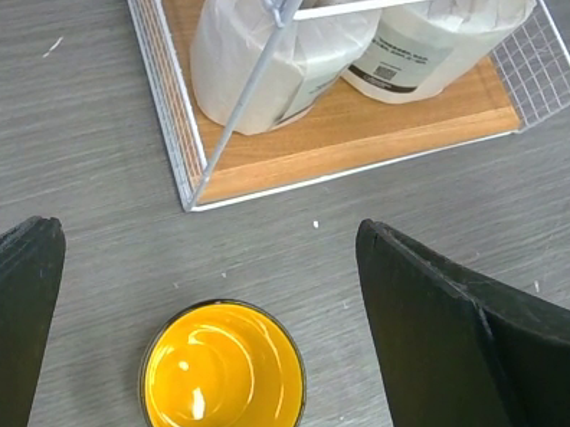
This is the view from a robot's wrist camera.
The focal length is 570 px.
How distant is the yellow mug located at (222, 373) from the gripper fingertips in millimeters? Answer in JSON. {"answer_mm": 235}
